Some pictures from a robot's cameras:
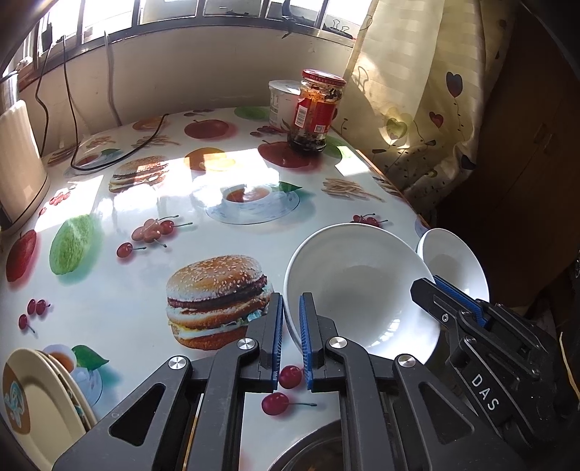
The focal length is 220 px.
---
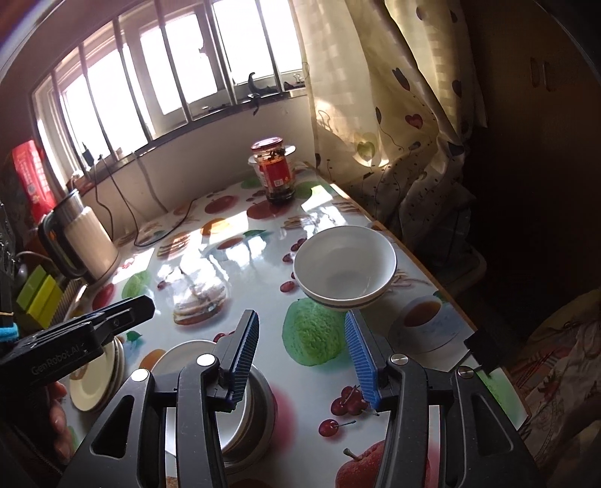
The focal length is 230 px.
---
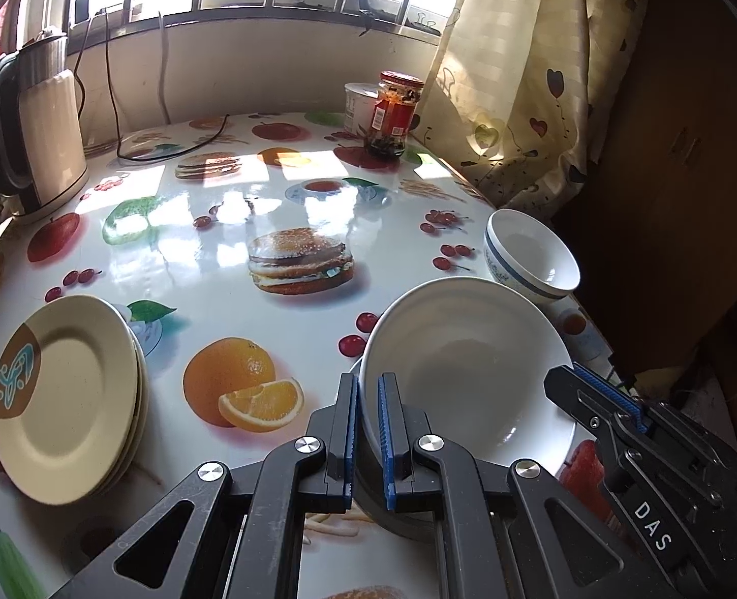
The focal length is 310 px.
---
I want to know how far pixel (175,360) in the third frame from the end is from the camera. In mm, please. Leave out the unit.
64

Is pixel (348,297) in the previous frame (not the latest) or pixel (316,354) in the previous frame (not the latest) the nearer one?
pixel (316,354) in the previous frame (not the latest)

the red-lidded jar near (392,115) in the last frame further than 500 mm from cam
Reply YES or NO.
NO

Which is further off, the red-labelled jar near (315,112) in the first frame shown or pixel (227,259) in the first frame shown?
red-labelled jar near (315,112) in the first frame shown

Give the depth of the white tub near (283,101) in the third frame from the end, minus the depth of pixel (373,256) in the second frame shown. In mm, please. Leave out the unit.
69

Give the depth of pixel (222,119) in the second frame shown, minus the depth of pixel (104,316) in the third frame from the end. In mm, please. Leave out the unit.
415

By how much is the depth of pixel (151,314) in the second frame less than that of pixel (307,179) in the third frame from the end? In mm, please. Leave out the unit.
150

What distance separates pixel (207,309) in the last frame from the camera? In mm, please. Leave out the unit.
214

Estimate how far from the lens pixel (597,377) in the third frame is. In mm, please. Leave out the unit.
123

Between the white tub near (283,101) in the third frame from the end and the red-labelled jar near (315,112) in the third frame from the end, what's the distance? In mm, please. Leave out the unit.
86

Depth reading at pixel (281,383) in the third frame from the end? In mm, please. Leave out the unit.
145

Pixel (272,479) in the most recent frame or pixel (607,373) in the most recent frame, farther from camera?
pixel (607,373) in the most recent frame

